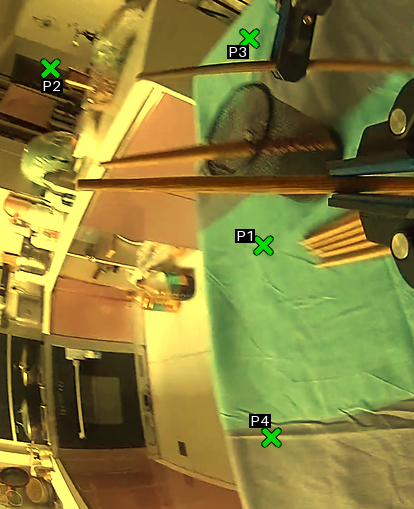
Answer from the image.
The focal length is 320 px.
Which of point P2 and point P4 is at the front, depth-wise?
Point P4.

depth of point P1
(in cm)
34.1 cm.

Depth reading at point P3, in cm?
42.1 cm.

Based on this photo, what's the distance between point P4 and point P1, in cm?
20.8 cm.

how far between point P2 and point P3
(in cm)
412.4 cm.

